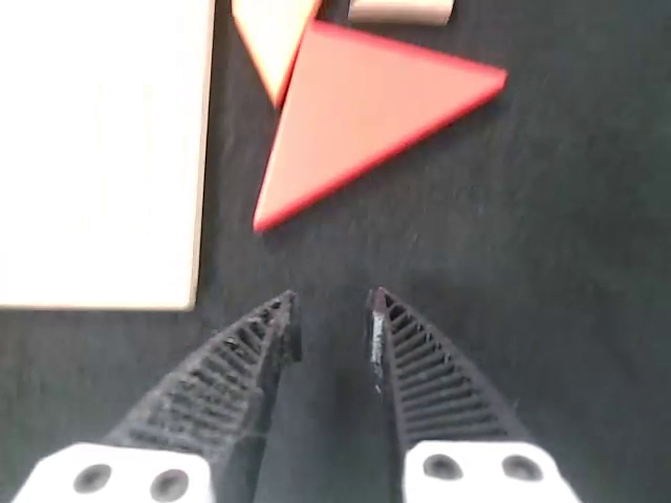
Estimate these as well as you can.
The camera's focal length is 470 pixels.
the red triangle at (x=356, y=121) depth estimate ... 156 mm
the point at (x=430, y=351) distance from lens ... 109 mm
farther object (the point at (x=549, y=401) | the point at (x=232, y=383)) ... The point at (x=549, y=401)
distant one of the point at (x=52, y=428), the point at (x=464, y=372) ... The point at (x=52, y=428)
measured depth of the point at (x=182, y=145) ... 149 mm
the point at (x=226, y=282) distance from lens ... 146 mm
